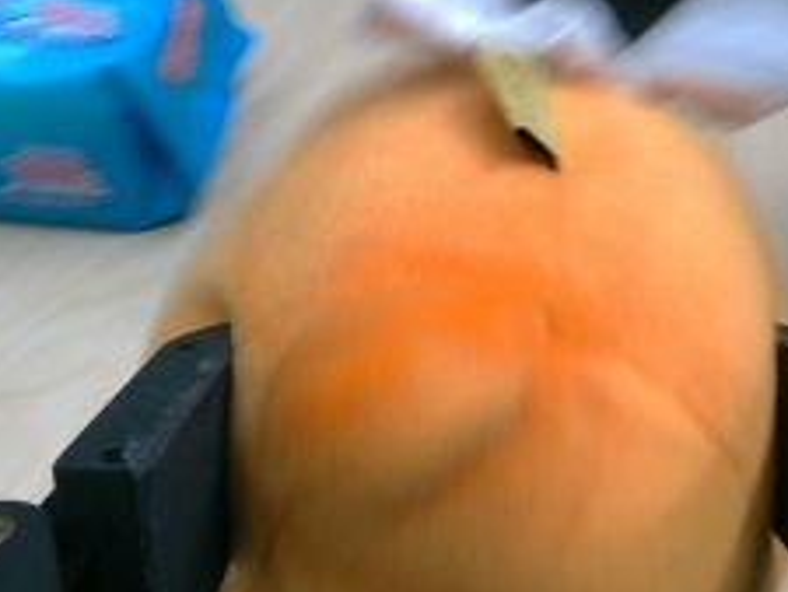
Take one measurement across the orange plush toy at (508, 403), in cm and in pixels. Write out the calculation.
Real size: about 5.8 cm
Endpoints: (236, 400), (772, 406)
Size in the image = sqrt((772 - 236)^2 + (406 - 400)^2) = 536 px
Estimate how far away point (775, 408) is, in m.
0.087
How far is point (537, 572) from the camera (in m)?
0.067
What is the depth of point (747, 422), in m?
0.080
